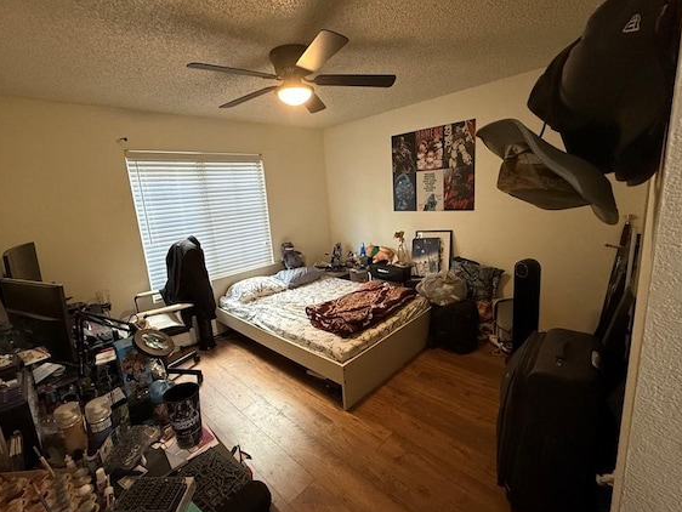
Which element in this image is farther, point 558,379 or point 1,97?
point 1,97

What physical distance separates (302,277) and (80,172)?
227 centimetres

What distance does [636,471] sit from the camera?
23.4 inches

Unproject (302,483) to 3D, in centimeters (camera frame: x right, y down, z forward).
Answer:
(-21, 123, 163)

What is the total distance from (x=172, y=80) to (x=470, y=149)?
2.62 m

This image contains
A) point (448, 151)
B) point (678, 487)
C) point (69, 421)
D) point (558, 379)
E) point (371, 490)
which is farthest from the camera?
point (448, 151)

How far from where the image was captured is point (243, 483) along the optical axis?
811mm

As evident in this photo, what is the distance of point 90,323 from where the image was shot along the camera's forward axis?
2.09 m

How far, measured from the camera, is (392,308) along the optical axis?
2.60 meters

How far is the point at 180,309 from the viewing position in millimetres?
2495

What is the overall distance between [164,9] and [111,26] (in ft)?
1.05

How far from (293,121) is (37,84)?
7.46 ft

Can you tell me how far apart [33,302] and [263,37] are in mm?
1732

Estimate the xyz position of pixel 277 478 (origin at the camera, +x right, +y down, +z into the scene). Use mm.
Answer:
(-358, 1229, 1652)

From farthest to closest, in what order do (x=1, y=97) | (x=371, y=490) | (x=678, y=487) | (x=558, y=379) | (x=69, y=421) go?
(x=1, y=97)
(x=371, y=490)
(x=558, y=379)
(x=69, y=421)
(x=678, y=487)

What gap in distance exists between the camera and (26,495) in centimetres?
72

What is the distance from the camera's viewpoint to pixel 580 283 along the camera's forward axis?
263 cm

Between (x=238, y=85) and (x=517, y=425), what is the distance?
2715 mm

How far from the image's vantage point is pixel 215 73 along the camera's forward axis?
6.53ft

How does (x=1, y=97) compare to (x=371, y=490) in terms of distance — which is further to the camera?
(x=1, y=97)

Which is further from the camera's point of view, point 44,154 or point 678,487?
point 44,154

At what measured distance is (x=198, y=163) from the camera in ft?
9.97

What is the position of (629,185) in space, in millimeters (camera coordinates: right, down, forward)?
(558, -139, 615)
